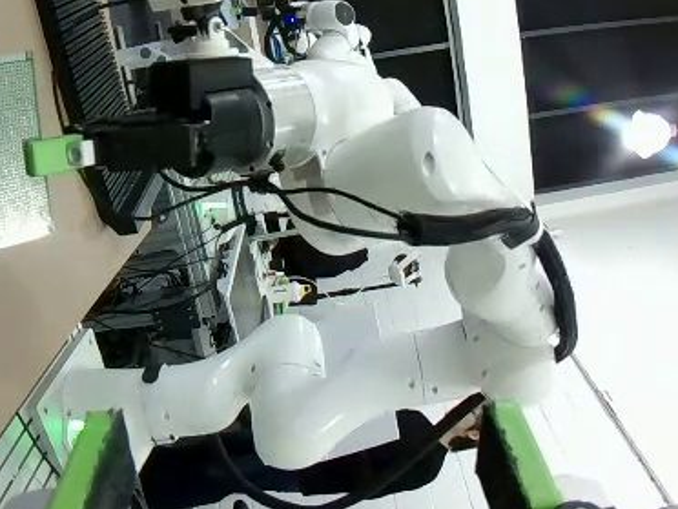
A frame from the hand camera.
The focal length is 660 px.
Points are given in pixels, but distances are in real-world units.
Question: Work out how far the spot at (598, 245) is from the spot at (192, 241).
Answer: About 4.20 m

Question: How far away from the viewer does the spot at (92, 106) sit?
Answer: About 0.81 m

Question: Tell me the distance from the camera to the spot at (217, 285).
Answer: About 2.00 m

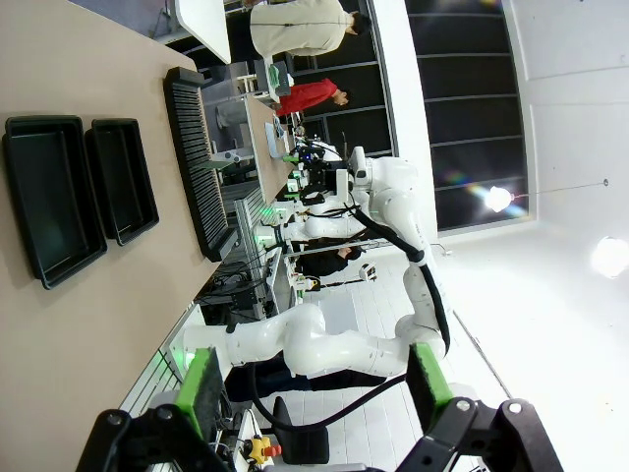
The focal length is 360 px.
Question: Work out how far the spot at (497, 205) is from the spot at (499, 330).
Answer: About 2.03 m

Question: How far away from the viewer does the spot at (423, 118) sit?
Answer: About 5.37 m

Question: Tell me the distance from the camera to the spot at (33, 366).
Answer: About 0.28 m

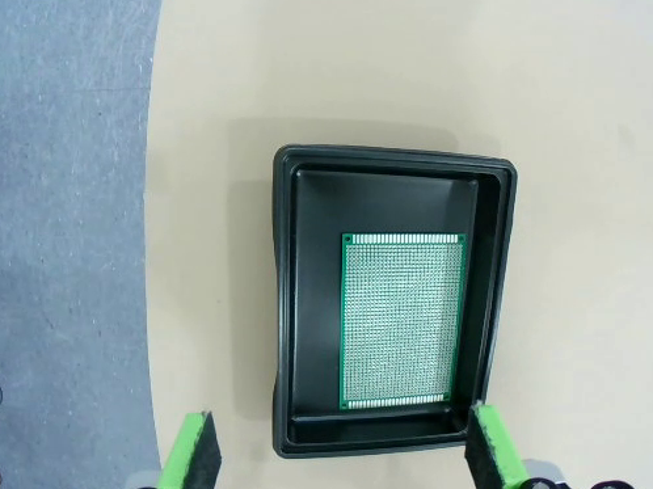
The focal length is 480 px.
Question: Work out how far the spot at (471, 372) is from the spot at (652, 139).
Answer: About 0.24 m

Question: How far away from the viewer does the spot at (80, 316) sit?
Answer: About 1.14 m

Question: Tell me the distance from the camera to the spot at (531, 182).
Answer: About 0.30 m

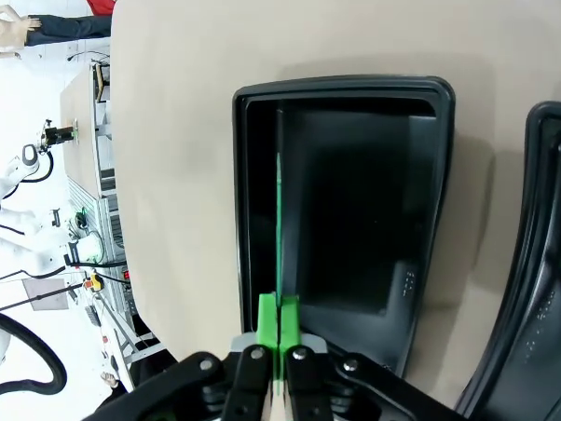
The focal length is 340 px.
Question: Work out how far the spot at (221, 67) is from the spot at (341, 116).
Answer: About 0.13 m

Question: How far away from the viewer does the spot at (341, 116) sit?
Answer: About 0.18 m

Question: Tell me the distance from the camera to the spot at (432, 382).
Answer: About 0.17 m

